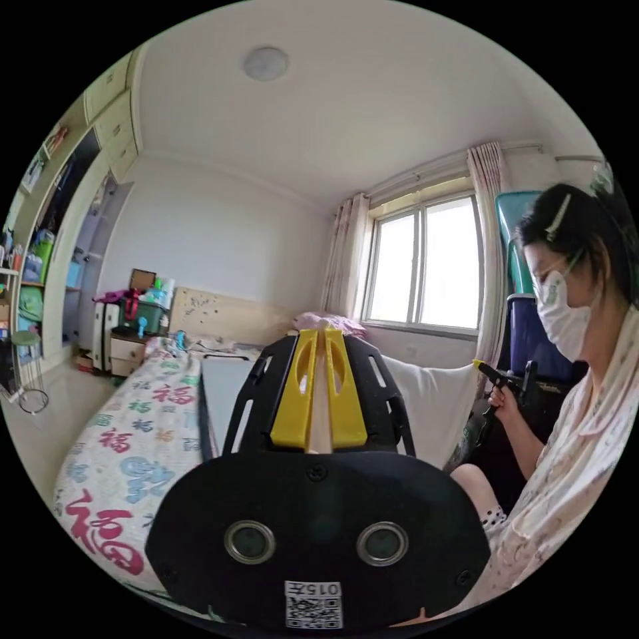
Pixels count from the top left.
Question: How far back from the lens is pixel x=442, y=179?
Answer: 86.6 in

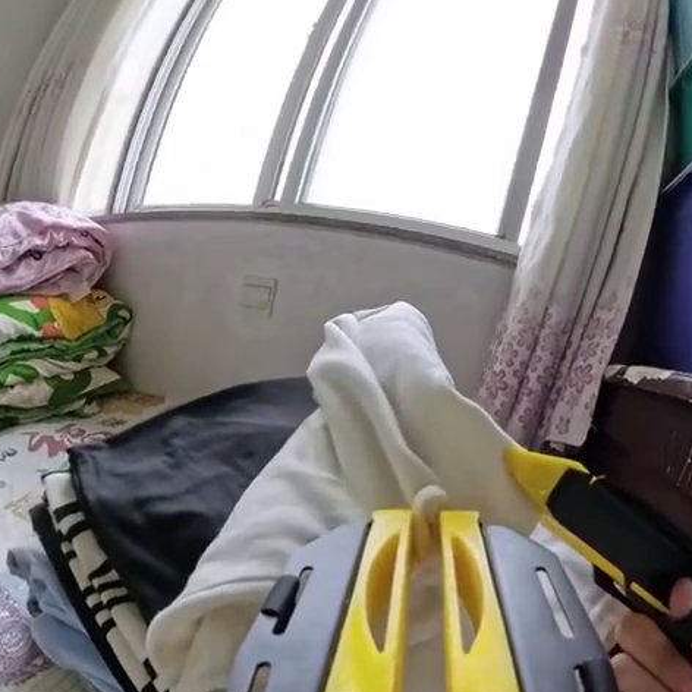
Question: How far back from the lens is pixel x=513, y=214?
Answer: 60.7 in

